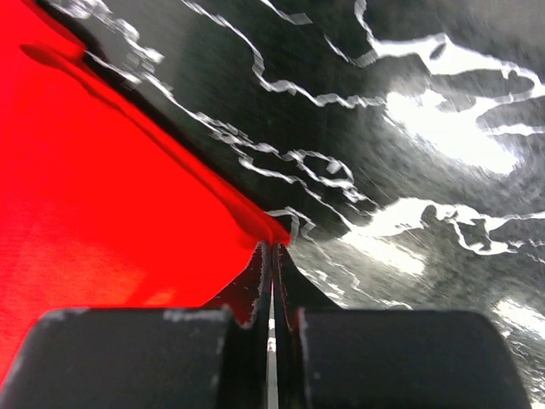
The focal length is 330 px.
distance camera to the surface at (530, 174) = 12 cm
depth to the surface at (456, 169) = 13 cm
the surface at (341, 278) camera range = 16 cm
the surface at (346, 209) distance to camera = 14 cm
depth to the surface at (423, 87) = 12 cm
